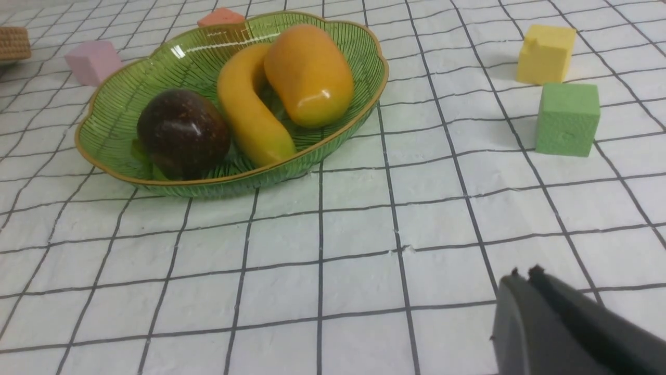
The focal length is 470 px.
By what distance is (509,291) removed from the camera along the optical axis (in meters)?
0.101

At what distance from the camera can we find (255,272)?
0.931 feet

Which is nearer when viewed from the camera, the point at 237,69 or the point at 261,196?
the point at 261,196

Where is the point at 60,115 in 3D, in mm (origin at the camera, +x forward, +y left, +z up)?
(467, 279, 79)

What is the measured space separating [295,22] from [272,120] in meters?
0.154

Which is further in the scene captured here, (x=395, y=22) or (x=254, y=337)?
(x=395, y=22)

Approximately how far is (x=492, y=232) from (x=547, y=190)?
0.163ft

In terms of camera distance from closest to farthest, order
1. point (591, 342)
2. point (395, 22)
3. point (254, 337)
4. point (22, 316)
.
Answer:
point (591, 342), point (254, 337), point (22, 316), point (395, 22)

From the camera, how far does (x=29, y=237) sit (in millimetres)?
337

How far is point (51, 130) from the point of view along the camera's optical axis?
1.467 feet

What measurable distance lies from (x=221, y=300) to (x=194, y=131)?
117 millimetres

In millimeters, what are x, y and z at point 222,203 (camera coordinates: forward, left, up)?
(332, 85, -5)

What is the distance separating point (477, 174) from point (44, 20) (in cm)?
67.9

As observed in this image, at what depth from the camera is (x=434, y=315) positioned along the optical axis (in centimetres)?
24.5

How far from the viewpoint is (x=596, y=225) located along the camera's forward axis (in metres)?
0.270

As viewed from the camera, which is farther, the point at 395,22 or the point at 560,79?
the point at 395,22

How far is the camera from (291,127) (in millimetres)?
385

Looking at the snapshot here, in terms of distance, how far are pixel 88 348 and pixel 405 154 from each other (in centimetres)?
23.2

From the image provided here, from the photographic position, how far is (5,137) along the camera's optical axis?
0.450 metres

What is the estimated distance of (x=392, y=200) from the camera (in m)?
0.310

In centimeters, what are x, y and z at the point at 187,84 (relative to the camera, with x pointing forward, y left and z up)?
(45.4, 14.9, 10.7)

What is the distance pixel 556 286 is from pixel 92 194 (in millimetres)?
354

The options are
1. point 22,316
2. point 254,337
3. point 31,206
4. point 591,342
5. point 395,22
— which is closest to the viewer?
point 591,342
